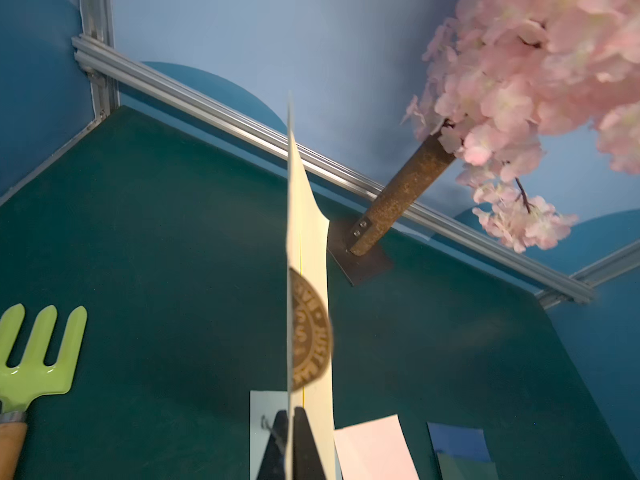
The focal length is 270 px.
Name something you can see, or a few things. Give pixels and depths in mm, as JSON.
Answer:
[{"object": "green hand fork", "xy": [31, 354], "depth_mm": 220}]

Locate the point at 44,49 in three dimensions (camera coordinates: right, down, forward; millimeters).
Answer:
(-383, -249, 352)

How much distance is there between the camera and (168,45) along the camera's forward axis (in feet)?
1.437

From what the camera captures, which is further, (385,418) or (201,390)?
(385,418)

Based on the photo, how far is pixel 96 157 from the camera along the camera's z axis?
1.270ft

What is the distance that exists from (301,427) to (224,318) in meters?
0.284

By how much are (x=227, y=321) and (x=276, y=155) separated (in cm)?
30.7

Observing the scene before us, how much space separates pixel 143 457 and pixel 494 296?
735 mm

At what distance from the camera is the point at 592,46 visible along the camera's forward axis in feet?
0.627

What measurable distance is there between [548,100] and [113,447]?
496 mm

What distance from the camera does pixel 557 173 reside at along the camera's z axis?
56.4cm

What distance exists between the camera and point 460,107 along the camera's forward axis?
320 mm

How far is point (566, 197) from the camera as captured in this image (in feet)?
1.965

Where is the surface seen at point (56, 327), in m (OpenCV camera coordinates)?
(-0.274, 0.084, 0.244)

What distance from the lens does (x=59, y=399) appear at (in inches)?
8.41

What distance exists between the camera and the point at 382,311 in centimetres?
47.6

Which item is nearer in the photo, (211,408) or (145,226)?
(211,408)

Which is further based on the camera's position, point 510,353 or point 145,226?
point 510,353
